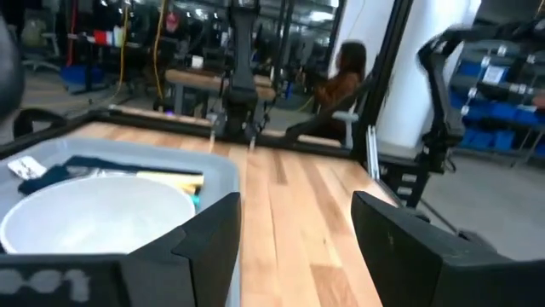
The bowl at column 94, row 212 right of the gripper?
no
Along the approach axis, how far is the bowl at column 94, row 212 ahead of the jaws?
I'd say 160 mm.
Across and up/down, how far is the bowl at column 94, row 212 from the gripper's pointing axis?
It's 206 mm to the left and 103 mm down in the gripper's frame.
